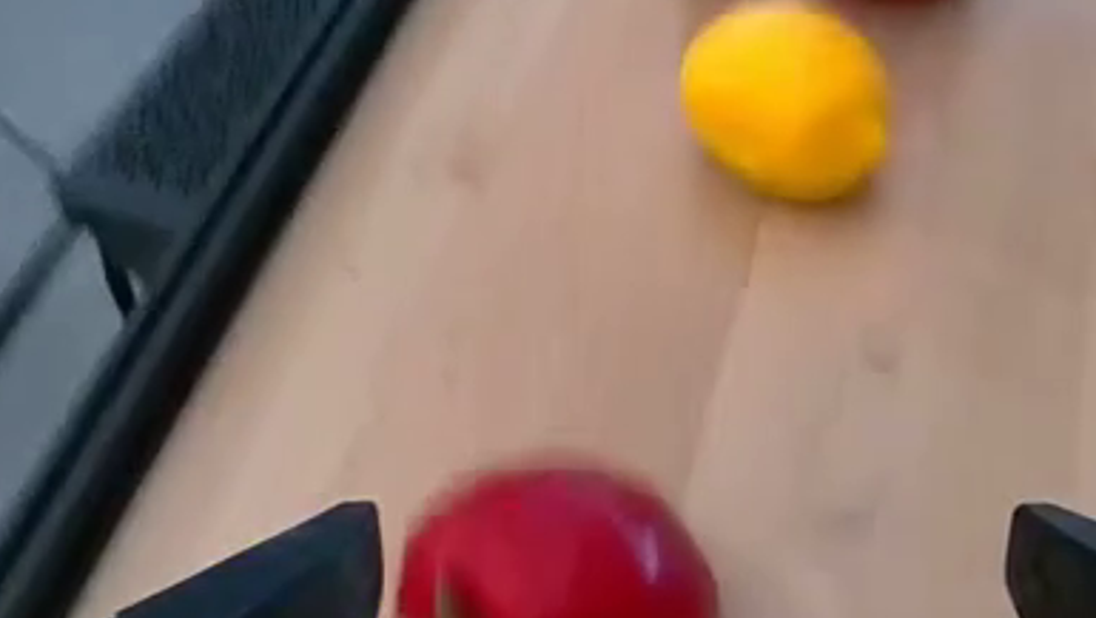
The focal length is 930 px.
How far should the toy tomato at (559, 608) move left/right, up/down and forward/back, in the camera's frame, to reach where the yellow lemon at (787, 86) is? 2.2 inches right; 4.9 inches up; 3.4 inches forward
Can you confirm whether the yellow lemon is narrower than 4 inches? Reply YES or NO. YES
